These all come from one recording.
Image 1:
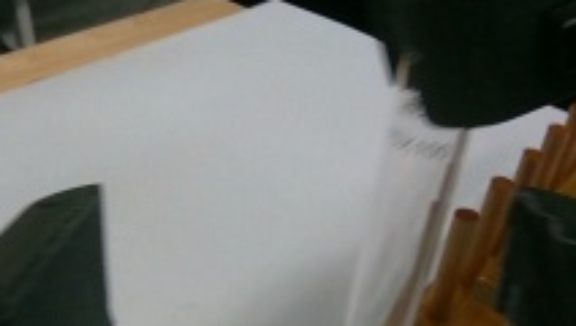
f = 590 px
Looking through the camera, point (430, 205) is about 4.7 in away.
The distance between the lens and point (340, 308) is 11.1 in.
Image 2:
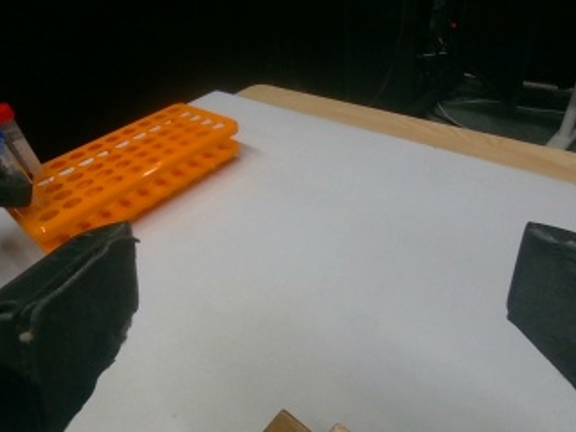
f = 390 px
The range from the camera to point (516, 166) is 17.1 in.
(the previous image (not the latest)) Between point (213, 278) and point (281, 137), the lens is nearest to point (213, 278).
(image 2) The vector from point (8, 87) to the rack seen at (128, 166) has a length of 28.3 in.
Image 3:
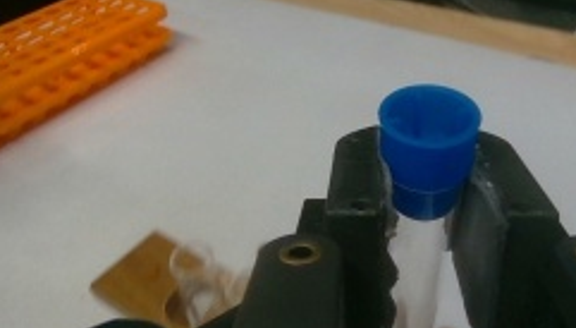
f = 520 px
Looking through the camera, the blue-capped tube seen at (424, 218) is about 3.6 in away.
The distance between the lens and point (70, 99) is 20.4 in.
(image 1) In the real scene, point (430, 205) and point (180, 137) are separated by 11.4 in, point to point.
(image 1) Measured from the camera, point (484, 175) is 15.1 in away.
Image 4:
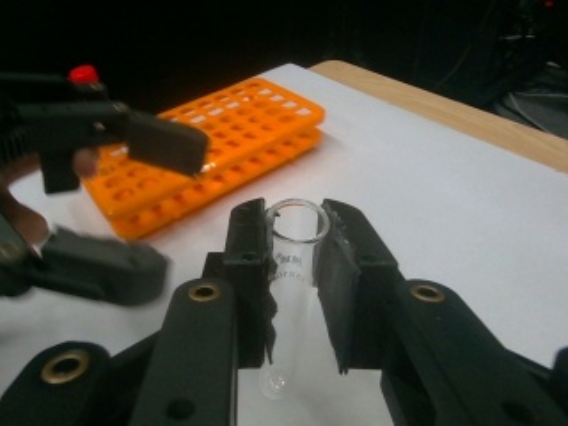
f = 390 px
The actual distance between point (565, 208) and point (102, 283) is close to 14.9 in.
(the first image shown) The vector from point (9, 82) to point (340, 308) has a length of 13.4 in.
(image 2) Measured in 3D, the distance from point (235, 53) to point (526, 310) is 61.7 in.
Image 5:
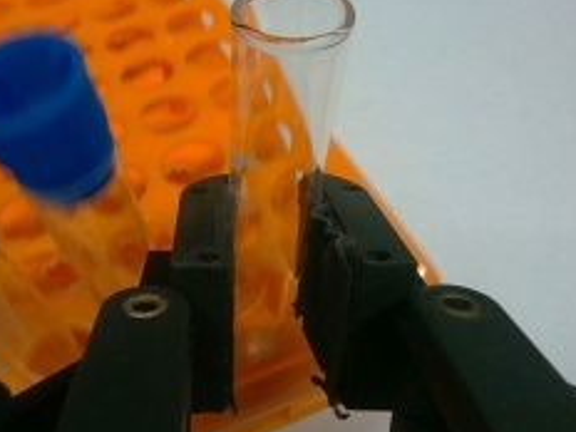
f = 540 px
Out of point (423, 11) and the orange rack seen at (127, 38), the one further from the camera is point (423, 11).
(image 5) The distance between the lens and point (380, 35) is 10.5 in.
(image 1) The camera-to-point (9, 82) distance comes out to 18.4 in.
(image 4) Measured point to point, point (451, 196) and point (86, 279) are 13.2 in apart.
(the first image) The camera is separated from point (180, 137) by 15.3 in.
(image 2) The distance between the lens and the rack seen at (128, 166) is 15.7 in.
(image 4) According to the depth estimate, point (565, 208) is 13.7 in from the camera.
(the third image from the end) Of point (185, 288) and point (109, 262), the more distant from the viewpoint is point (109, 262).
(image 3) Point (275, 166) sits 15.5 in from the camera.
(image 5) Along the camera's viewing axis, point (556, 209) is 7.9 in out.
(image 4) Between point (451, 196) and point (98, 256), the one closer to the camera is point (98, 256).
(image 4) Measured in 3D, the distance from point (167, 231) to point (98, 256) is 9.4 in.
